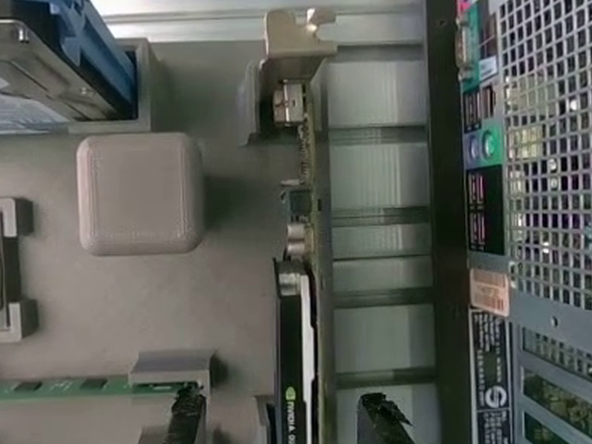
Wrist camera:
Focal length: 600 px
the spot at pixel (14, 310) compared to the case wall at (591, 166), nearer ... The case wall at (591, 166).
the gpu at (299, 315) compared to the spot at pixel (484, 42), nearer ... The gpu at (299, 315).
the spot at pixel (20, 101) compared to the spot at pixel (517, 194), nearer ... The spot at pixel (20, 101).
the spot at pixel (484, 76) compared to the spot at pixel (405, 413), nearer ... The spot at pixel (484, 76).
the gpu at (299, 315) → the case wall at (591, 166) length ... 10.3 cm.
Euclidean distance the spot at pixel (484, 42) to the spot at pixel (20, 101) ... 18.3 cm.
